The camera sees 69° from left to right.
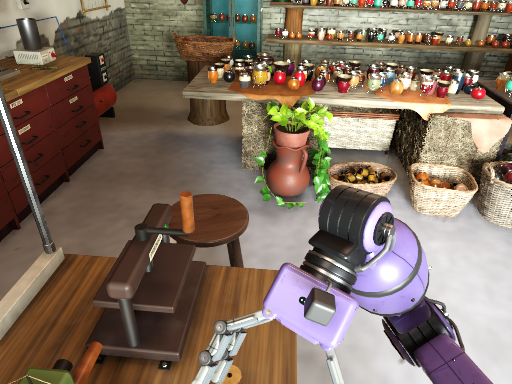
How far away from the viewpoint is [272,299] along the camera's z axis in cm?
40.0

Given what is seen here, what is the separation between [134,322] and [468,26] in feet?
19.531

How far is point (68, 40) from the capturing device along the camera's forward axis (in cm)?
401.7

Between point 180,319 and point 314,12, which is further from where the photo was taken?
point 314,12

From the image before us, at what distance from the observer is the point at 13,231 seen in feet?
8.166

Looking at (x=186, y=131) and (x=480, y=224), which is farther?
(x=186, y=131)

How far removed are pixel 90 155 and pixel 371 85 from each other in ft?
8.449

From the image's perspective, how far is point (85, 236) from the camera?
2.464 metres

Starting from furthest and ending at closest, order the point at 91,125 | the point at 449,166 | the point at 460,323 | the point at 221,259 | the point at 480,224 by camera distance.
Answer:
1. the point at 91,125
2. the point at 449,166
3. the point at 480,224
4. the point at 221,259
5. the point at 460,323

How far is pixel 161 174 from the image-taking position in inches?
126.63

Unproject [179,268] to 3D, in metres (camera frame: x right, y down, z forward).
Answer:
(-0.172, 0.172, 0.834)

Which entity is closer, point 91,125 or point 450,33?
point 91,125

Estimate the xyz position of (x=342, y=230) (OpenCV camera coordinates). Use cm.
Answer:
(9.7, 4.3, 41.4)

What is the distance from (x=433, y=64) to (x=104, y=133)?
4.600m

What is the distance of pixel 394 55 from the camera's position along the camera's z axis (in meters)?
5.362

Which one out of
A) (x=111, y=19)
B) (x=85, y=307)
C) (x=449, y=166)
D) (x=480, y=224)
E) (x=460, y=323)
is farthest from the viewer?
(x=111, y=19)

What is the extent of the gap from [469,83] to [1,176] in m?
3.564

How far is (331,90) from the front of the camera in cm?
310.0

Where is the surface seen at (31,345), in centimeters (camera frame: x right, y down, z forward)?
(-47.9, 32.8, 79.0)

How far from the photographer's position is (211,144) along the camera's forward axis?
378.3 cm

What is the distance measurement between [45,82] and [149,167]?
3.421 ft

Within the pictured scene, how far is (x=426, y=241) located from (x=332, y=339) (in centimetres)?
240.7

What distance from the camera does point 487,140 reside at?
282.0cm
